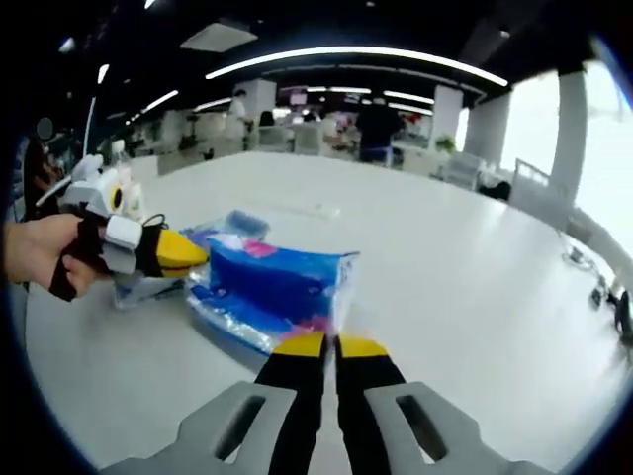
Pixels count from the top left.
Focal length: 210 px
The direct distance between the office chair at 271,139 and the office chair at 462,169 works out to 113.0 inches.
